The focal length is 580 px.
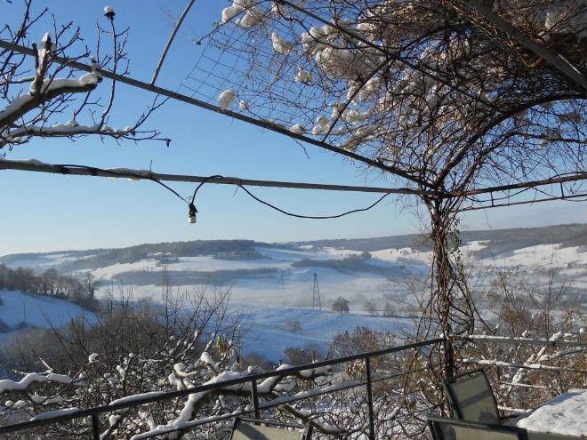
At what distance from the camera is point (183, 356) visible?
31.6 ft

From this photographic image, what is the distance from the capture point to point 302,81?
3.19 m

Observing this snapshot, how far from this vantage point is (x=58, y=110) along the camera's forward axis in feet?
16.8

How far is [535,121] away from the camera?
12.8ft

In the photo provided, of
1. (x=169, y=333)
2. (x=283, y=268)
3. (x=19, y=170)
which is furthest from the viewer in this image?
(x=283, y=268)

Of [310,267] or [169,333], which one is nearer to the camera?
[169,333]

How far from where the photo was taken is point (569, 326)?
40.4 ft

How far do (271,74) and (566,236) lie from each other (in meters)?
8.29

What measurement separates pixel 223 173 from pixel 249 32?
71cm

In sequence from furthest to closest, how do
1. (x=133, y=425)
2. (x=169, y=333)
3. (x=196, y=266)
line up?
(x=196, y=266) → (x=169, y=333) → (x=133, y=425)

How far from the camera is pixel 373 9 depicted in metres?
2.74

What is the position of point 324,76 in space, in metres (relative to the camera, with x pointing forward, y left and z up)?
(3.23, -0.17, 0.79)

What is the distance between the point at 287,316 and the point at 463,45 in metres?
17.1

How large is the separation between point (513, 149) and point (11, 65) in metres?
4.08

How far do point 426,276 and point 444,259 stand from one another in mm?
345

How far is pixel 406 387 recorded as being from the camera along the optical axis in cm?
505

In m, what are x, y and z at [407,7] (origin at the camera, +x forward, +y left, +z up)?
(2.74, -0.54, 0.99)

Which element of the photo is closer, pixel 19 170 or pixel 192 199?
pixel 19 170

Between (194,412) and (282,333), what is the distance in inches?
478

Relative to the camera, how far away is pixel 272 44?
2997mm

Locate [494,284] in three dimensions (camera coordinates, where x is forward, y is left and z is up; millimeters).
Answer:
(12663, -4492, -1437)

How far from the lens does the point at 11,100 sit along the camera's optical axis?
525cm

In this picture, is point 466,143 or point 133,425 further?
point 133,425
